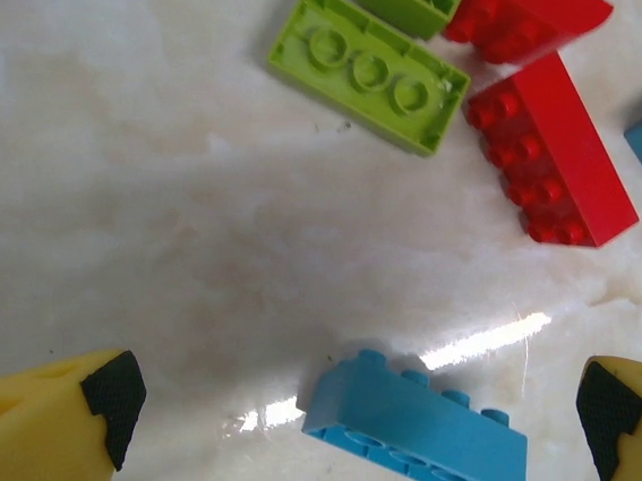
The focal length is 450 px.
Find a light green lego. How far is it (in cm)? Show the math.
Pixel: (333, 48)
Opposite edges: (289, 22), (450, 121)
Size in pixels = sqrt((450 - 289)^2 + (121 - 22)^2) = 189 px
Actual size ≈ 6.3 cm
Depth = focal length * actual size / size in pixels = 450 * 6.3 / 189 = 15.0 cm
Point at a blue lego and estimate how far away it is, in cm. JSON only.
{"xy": [383, 415], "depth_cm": 12.6}
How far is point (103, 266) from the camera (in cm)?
14.0
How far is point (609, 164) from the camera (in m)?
0.145
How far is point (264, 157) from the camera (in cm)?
15.2
